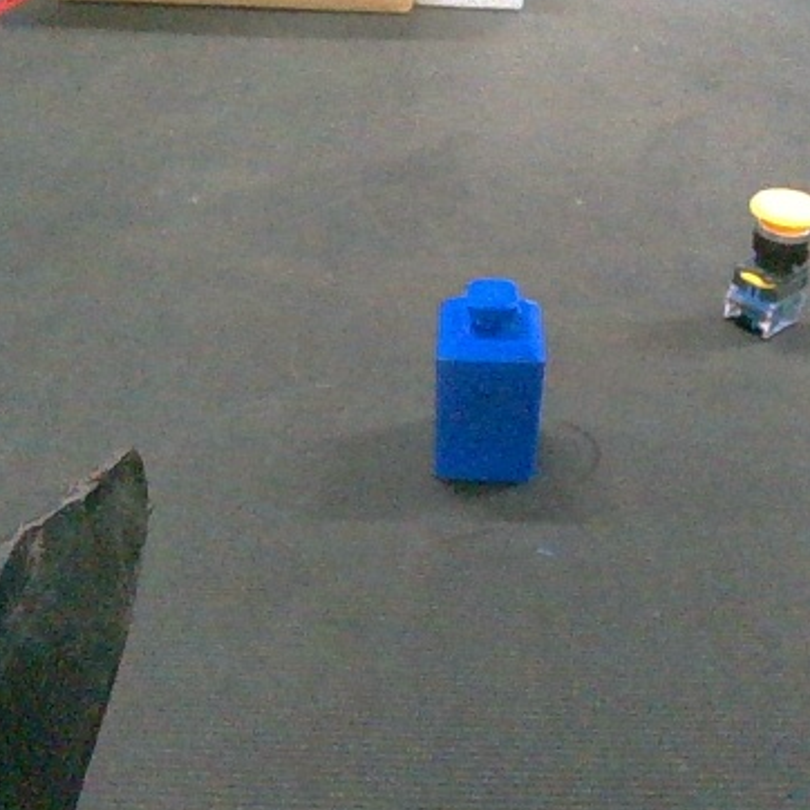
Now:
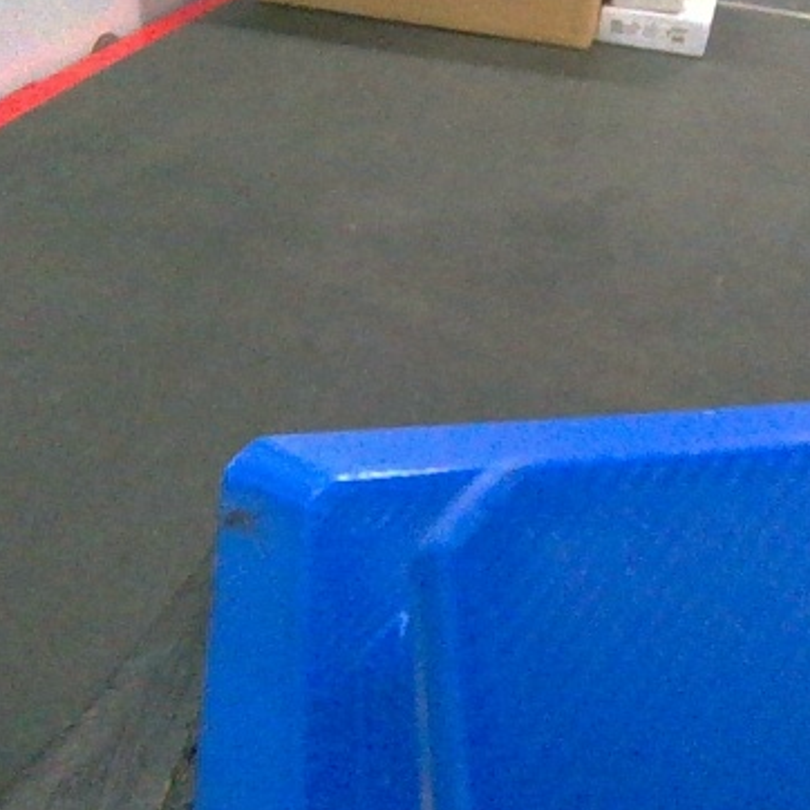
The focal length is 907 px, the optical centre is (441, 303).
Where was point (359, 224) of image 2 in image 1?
[200, 196]
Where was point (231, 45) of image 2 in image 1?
[30, 44]
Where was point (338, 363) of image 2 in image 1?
[201, 331]
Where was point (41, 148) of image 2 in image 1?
out of view
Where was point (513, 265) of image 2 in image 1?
[370, 213]
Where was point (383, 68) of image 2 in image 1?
[201, 49]
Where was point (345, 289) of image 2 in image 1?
[196, 259]
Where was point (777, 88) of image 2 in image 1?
[597, 30]
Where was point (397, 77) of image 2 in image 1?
[217, 56]
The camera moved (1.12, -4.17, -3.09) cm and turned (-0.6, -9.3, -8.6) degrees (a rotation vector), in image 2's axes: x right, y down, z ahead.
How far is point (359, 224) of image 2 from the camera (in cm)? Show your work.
Match in image 1: (200, 196)
Lens distortion: small
Corrected for the turn = (200, 196) rotated by (0.6, 9.3, 8.6) degrees = (370, 166)
Shift in y = 166 - 224 = -58 px
Pixels from centre = 166 - 303 = -137 px
Depth = (focal length * move down - pixels from centre * move ahead) / shift = (907 * (-4.17) - (-137) * (-3.09)) / (-58) = (-3782.19 - 423.33) / (-58) = -4205.52 / (-58) = 72.5 cm
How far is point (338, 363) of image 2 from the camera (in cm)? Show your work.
Match in image 1: (201, 331)
Lens distortion: small
Corrected for the turn = (201, 331) rotated by (0.6, 9.3, 8.6) degrees = (352, 297)
Shift in y = 297 - 363 = -66 px
Pixels from centre = 297 - 303 = -6 px
Depth = (focal length * move down - pixels from centre * move ahead) / shift = (907 * (-4.17) - (-6) * (-3.09)) / (-66) = (-3782.19 - 18.54) / (-66) = -3800.73 / (-66) = 57.6 cm
